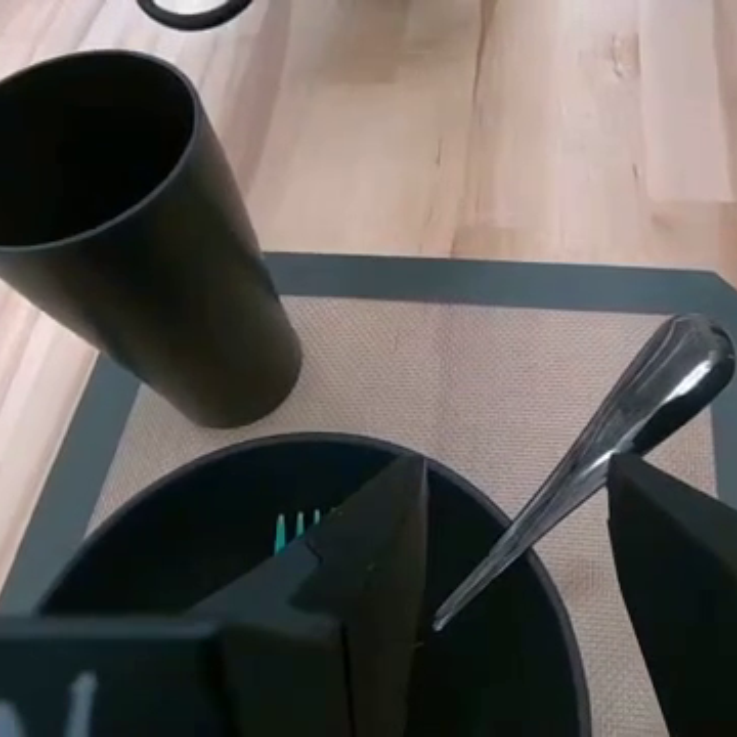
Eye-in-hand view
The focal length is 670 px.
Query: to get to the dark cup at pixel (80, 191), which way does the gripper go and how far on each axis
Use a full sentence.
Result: To touch the dark cup at pixel (80, 191), the robot must shift its gripper 0.136 metres to the left, 0.038 metres up and 0.127 metres forward.
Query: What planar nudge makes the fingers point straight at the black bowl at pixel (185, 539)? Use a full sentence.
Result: Aligning the claw with the black bowl in the gripper frame takes 0.091 metres to the left and 0.055 metres down.
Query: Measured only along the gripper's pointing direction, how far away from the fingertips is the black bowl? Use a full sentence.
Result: The along-axis distance from the fingertips to the black bowl works out to 0.067 metres.
